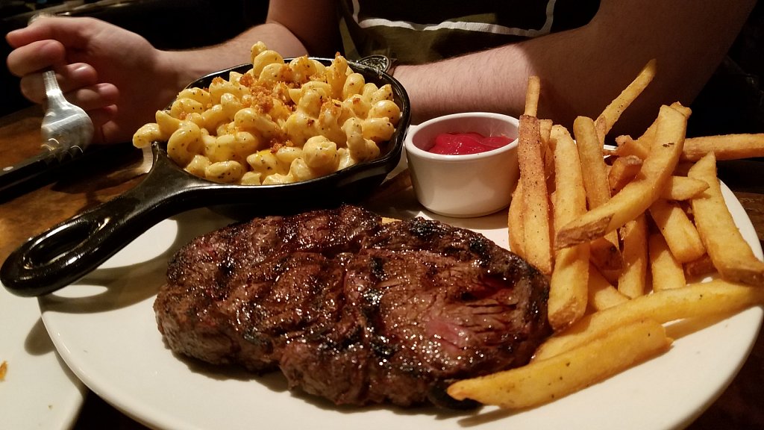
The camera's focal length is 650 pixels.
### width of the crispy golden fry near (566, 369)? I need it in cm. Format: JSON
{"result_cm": 1.4}

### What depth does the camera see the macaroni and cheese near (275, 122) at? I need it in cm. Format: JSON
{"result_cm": 38.0}

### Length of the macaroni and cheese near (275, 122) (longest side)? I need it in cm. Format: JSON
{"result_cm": 15.2}

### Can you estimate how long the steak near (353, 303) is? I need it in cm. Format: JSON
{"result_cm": 16.1}

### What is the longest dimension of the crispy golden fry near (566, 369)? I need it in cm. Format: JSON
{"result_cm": 8.4}

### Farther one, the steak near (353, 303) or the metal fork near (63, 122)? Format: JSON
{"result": "metal fork"}

